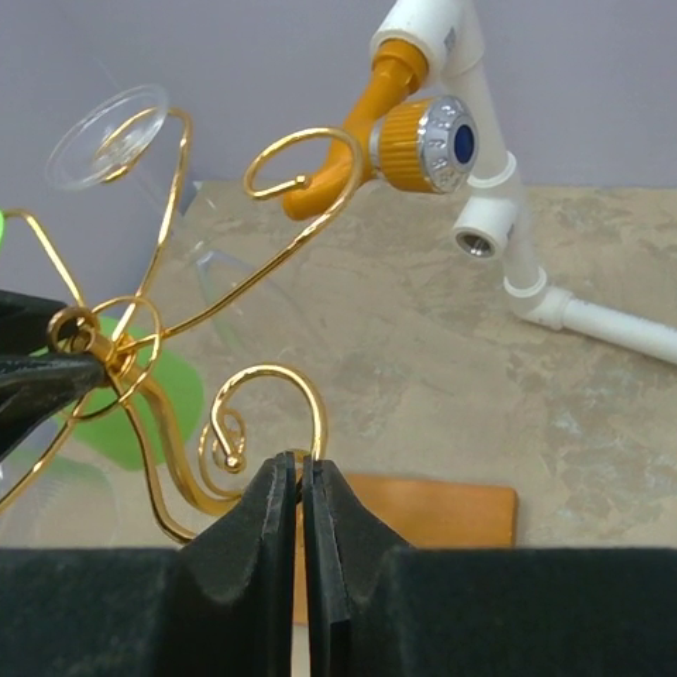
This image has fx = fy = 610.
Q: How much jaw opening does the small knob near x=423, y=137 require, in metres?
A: Close to 0.043 metres.
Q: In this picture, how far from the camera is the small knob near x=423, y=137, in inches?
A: It's about 9.4 inches away.
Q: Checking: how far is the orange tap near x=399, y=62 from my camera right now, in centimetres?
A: Looks like 29.1 centimetres.
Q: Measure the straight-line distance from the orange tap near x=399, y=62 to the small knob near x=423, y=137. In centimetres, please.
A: Straight line: 7.6 centimetres.
